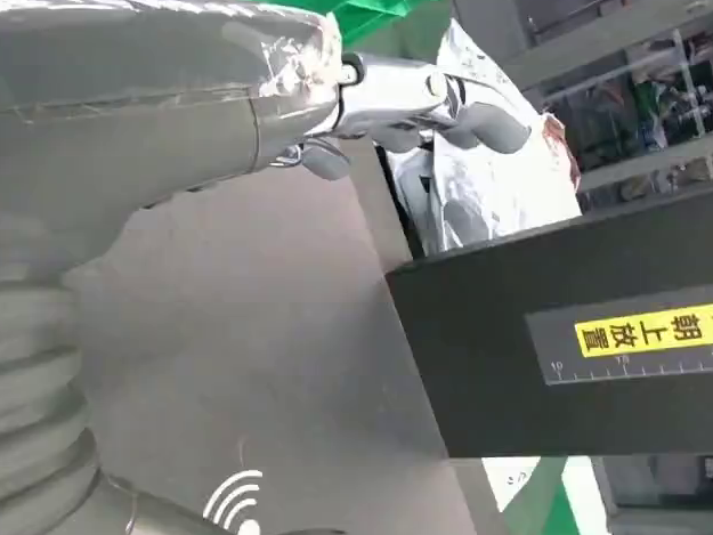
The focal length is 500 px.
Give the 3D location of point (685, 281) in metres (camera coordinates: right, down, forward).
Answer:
(0.187, 0.008, 0.264)

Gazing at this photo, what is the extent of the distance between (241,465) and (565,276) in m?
0.217

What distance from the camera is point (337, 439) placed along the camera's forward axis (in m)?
0.307

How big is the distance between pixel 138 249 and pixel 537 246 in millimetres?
227

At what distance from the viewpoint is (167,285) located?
237 mm

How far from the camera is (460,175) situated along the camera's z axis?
1.442 feet

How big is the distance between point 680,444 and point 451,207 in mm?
250

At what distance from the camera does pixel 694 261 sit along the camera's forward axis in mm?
259

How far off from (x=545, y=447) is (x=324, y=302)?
0.618 ft

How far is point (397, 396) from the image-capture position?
0.363 meters

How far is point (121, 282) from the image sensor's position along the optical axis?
22.0cm

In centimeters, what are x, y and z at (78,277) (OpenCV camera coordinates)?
(-11.0, 0.4, 20.7)

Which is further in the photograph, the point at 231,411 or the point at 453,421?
the point at 453,421

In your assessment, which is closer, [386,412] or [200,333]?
[200,333]

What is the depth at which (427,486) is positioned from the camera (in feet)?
1.220

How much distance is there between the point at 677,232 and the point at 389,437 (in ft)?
0.742

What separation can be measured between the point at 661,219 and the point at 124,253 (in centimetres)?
27.6

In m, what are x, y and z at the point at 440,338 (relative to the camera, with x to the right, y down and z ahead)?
(0.064, 0.053, 0.369)

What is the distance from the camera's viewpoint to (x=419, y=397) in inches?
15.15

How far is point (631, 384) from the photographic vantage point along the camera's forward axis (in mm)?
296
